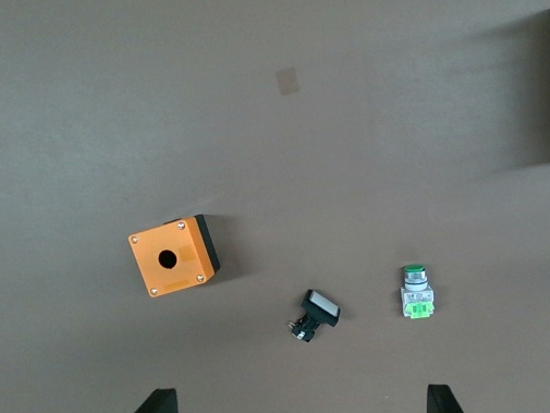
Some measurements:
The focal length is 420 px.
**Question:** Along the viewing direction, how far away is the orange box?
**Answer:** Approximately 476mm.

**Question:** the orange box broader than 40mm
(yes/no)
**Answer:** Yes.

